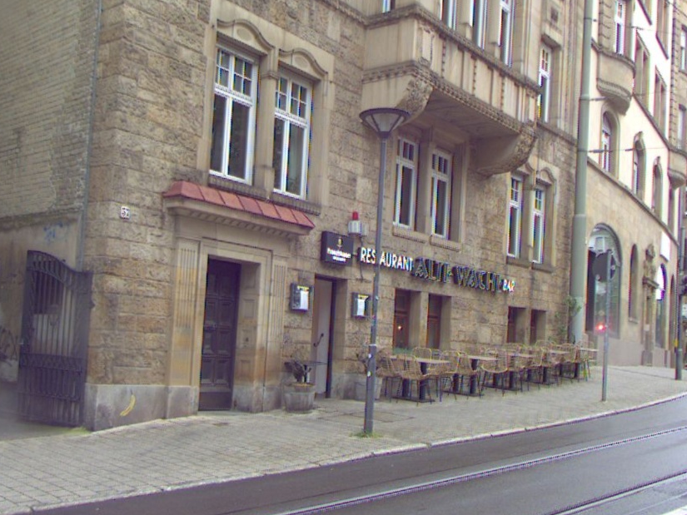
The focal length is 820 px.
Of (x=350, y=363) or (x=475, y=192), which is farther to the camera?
(x=475, y=192)

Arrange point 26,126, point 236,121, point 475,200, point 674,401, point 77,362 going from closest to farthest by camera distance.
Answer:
point 77,362
point 26,126
point 236,121
point 674,401
point 475,200

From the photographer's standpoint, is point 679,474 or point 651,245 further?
point 651,245

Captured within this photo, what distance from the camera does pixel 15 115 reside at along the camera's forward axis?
12222mm

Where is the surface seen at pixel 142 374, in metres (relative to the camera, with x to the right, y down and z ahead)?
(-2.74, 1.54, 10.92)

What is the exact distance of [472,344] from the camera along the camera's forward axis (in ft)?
57.9

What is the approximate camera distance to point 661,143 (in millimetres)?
36198

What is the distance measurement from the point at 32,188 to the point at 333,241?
520 cm

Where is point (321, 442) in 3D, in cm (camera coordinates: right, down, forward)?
(-27, 214, 984)

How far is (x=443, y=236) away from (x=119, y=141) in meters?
8.85

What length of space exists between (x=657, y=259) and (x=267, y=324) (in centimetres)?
2734

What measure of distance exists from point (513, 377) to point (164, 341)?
10132 millimetres

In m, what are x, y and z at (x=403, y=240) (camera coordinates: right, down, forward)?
(1.14, -0.32, 16.55)

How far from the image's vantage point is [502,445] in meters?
10.4

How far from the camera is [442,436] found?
36.4 ft

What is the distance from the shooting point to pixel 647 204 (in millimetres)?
34903

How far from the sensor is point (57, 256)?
11005mm

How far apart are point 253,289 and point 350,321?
8.90ft

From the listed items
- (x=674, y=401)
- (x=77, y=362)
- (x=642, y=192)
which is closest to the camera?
(x=77, y=362)

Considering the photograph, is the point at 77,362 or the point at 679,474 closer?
the point at 679,474

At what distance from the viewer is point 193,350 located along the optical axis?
1165 centimetres

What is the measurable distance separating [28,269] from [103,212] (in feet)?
6.14

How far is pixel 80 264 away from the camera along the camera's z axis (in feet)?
34.6
